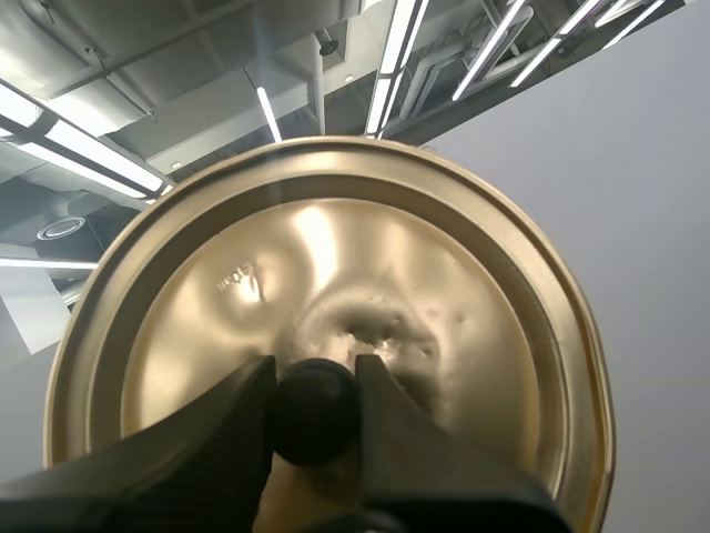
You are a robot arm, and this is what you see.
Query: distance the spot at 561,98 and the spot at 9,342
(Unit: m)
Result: 2.68
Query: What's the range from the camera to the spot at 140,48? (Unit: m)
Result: 2.00
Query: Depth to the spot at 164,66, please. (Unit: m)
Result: 2.14
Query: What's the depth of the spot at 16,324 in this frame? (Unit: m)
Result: 2.15
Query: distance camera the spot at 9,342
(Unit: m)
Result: 2.15
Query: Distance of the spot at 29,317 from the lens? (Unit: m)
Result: 2.26
